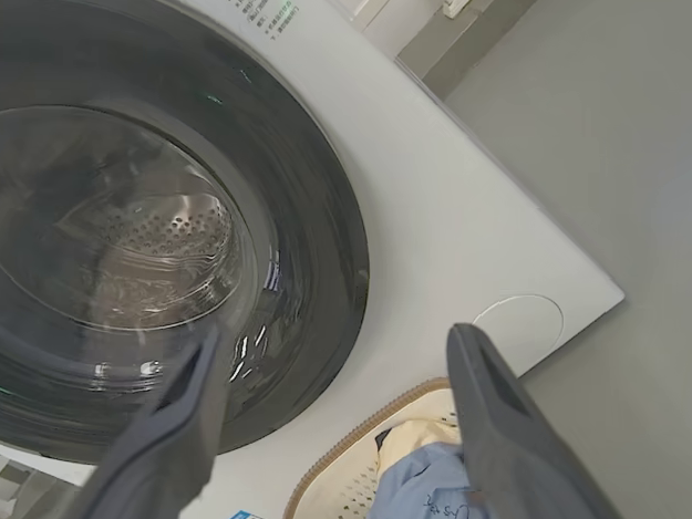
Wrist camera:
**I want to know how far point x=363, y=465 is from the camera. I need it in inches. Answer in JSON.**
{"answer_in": 23.5}

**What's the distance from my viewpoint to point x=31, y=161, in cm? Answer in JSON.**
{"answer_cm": 42.4}

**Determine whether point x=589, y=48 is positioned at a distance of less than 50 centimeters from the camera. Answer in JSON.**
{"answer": false}

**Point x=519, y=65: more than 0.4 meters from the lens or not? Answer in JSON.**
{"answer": true}

